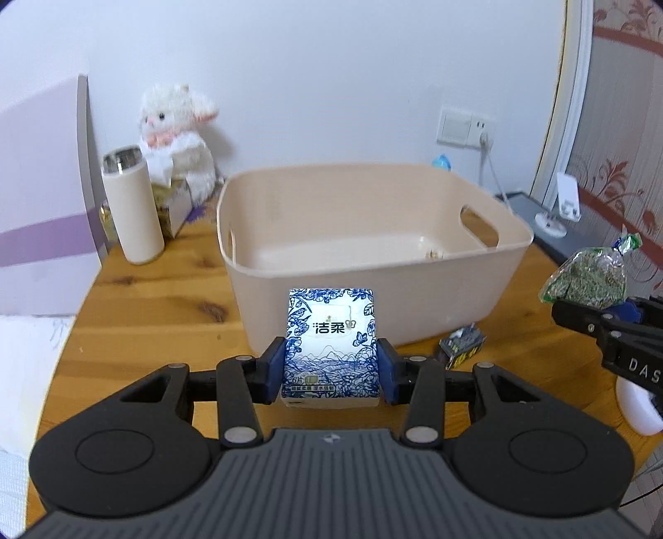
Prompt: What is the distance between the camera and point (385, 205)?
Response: 16.1 inches.

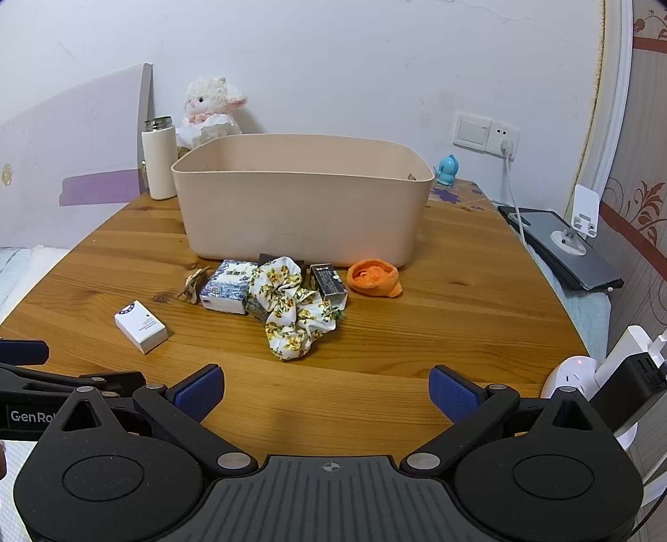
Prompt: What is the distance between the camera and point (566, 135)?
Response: 24.7 inches.

